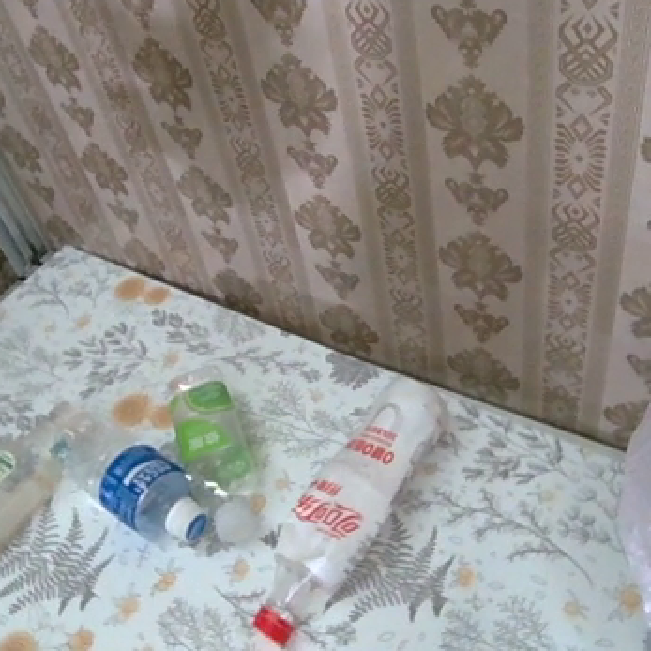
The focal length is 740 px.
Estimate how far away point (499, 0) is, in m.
0.426
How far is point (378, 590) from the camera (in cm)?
56.7
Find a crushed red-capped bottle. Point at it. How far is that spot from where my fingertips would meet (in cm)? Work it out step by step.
Where the fingertips would meet: at (309, 520), depth ~ 9.3 cm
Crushed red-capped bottle: at (334, 522), depth ~ 56.6 cm
Ahead = object depth - fingertip depth = 56.6 - 9.3 = 47.3 cm
Right of the fingertips ~ 2.6 cm
Down from the fingertips ~ 18.2 cm
Total distance = sqrt(ahead**2 + right**2 + down**2) = sqrt(47.3**2 + 2.6**2 + 18.2**2) = 50.7 cm
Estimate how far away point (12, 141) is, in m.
0.863
